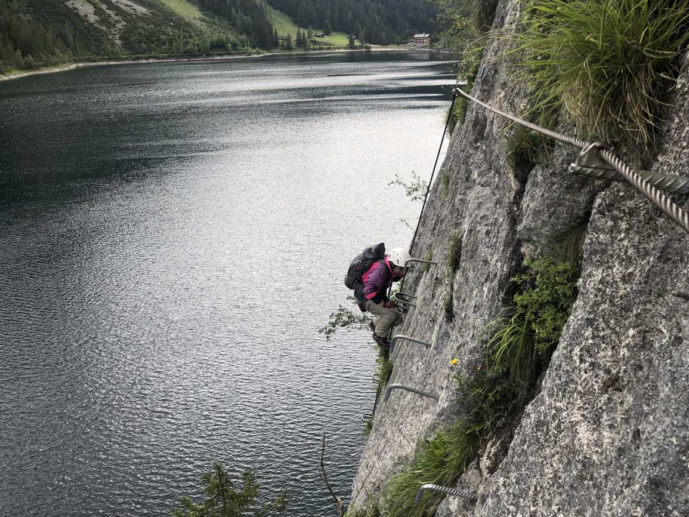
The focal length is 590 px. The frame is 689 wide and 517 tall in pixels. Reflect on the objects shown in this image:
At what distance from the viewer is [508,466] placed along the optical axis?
472 centimetres

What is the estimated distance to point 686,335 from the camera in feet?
10.4

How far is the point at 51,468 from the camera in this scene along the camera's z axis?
69.1 feet

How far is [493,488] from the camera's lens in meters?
4.82

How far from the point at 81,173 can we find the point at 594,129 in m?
58.1

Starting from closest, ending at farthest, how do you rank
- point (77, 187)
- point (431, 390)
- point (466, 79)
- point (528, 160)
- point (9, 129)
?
point (528, 160), point (431, 390), point (466, 79), point (77, 187), point (9, 129)

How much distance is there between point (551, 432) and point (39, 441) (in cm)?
2284

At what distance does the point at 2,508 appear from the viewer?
19266 millimetres

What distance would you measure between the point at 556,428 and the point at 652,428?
96 centimetres

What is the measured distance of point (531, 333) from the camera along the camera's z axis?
541 cm

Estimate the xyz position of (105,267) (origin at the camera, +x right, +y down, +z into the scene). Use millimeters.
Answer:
(-14722, 532, 36438)

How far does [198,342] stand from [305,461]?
31.8 ft

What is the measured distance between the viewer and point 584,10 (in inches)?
167

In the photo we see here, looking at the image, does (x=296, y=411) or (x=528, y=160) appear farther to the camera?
(x=296, y=411)

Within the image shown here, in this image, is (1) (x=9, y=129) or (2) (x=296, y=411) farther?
(1) (x=9, y=129)

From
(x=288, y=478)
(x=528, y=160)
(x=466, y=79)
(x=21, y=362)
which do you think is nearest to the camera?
(x=528, y=160)

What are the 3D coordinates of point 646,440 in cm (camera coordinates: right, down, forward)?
(167, 101, 328)

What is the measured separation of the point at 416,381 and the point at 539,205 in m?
4.35

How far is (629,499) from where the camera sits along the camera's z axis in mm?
3338

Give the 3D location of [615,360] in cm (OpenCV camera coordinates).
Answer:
(175, 66, 381)

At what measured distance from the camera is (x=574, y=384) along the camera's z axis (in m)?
4.11

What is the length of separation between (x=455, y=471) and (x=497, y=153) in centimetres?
377

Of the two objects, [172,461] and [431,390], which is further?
[172,461]
